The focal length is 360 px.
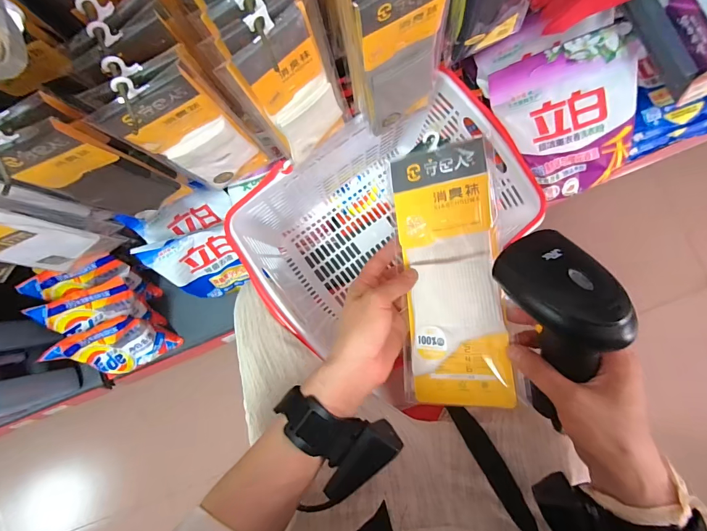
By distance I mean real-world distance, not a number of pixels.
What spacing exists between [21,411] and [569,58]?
1371 millimetres

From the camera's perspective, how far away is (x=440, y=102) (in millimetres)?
611

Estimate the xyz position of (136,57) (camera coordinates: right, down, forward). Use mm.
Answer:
(-199, -190, 332)

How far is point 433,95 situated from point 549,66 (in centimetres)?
24.8

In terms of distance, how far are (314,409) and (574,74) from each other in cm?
74.6

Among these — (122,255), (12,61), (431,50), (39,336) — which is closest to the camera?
(12,61)

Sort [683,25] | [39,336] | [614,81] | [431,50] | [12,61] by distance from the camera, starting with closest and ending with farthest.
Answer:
1. [12,61]
2. [431,50]
3. [683,25]
4. [614,81]
5. [39,336]

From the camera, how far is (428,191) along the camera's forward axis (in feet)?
1.132

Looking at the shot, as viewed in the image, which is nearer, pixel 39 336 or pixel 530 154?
pixel 530 154

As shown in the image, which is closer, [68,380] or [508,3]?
[508,3]

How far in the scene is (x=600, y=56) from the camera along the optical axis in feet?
2.137

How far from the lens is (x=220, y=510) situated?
0.277m

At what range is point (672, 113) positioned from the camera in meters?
0.710

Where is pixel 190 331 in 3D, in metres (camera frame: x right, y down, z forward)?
(-0.393, 0.159, 0.876)

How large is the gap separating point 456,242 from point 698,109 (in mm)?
747

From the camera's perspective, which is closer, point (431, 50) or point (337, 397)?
point (337, 397)

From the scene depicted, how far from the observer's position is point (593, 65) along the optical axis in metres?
0.658

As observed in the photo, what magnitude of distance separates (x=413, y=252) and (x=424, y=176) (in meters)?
0.074

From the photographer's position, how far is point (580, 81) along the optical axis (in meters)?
0.671

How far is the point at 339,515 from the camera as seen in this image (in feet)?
1.145

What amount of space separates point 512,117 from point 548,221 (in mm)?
686

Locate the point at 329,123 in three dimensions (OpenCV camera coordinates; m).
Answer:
(-0.032, -0.190, 0.485)

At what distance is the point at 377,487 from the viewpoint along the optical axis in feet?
1.209
